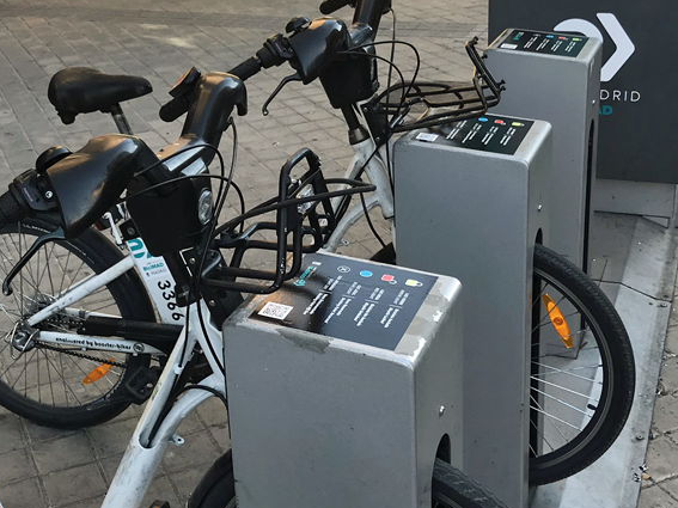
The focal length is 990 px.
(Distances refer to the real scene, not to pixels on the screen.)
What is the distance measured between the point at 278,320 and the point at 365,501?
408mm

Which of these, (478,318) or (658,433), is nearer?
(478,318)

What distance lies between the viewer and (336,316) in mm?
2003

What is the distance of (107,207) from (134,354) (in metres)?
1.58

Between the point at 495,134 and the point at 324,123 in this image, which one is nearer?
the point at 495,134

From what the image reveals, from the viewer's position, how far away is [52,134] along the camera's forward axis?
647 centimetres

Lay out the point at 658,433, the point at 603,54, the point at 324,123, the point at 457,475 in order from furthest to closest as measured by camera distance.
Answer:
the point at 324,123
the point at 603,54
the point at 658,433
the point at 457,475

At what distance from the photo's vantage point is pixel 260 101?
6.93 meters

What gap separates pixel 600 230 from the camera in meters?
4.98

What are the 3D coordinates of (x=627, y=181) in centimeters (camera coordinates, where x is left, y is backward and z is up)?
(-146, -503, 37)

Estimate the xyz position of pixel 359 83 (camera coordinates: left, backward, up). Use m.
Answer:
(-0.06, -3.03, 0.52)

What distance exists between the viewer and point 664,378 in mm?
3862

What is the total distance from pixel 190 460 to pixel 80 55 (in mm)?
5431

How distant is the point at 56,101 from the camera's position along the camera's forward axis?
3.03 m

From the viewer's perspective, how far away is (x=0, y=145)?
20.8 ft

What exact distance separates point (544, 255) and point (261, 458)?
1237 millimetres

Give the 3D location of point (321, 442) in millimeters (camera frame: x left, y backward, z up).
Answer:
(37, -2008, -385)

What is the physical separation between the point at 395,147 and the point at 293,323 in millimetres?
946

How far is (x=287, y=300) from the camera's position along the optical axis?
2.06 m

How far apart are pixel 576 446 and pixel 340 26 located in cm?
149

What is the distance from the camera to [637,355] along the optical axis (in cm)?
396

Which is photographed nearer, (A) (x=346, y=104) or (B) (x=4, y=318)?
(A) (x=346, y=104)

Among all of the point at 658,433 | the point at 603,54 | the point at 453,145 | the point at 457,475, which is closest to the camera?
the point at 457,475
